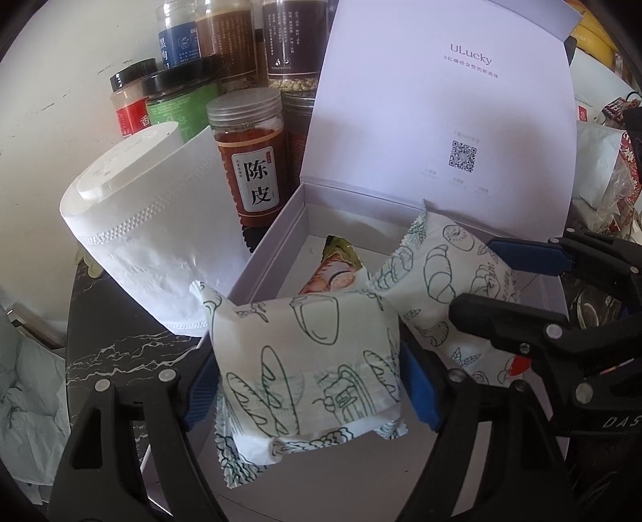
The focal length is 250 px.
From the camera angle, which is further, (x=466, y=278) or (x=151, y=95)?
(x=151, y=95)

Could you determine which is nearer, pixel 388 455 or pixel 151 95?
pixel 388 455

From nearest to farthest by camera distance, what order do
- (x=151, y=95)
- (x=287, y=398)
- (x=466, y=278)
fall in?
(x=287, y=398) < (x=466, y=278) < (x=151, y=95)

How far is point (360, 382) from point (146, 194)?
10.4 centimetres

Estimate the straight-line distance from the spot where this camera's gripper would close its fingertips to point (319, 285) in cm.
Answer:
2.3

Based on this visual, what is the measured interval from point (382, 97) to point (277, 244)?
12.7cm

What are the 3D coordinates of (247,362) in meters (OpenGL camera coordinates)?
(-0.021, -0.034, -0.072)

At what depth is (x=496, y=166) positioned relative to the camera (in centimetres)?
13.1

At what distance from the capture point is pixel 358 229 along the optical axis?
0.191 meters

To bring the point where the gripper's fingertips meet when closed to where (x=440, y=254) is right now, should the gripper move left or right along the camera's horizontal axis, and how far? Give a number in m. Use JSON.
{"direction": "right", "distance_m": 0.057}

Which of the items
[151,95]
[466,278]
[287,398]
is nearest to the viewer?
[287,398]

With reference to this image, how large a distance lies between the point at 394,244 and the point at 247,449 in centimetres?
17.1

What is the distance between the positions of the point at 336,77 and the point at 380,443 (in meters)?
0.248

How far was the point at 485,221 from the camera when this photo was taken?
14.6 cm

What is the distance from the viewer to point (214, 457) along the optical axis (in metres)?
0.106

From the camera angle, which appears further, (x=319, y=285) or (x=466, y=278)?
(x=319, y=285)

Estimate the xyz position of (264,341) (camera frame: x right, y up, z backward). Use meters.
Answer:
(-0.016, -0.027, -0.075)

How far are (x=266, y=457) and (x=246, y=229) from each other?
0.626 ft

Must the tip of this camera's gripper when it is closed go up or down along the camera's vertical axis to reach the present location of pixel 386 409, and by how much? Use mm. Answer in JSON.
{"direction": "down", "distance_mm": 20}

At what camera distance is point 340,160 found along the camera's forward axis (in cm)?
16.5

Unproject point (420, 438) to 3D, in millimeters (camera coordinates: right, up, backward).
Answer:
(68, -114, -114)

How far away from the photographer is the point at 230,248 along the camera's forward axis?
0.442 ft

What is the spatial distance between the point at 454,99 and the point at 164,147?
0.181m

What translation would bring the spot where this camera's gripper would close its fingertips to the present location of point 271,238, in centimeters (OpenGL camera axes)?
(-2.5, 4.6, -1.8)

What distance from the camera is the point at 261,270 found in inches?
5.67

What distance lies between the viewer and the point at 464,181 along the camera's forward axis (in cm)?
14.3

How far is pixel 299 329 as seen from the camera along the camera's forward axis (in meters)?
0.078
